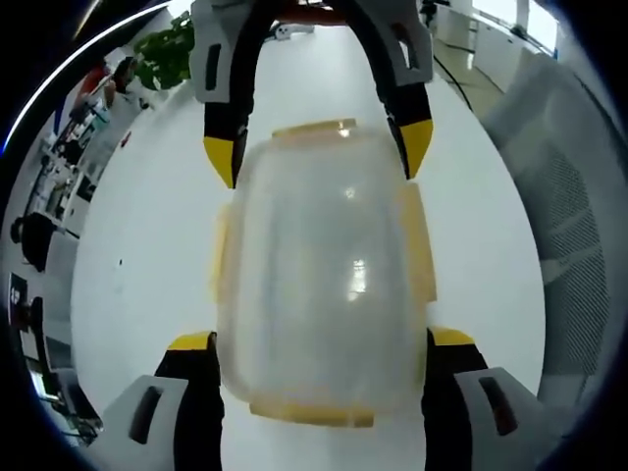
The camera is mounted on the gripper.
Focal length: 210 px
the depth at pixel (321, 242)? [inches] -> 7.1 in.
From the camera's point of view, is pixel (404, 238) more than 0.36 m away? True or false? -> False.
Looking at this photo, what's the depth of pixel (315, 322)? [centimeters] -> 15.9 cm.
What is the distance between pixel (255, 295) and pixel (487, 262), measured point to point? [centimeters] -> 21.0 cm.
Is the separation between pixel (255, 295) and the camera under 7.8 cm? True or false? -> False.
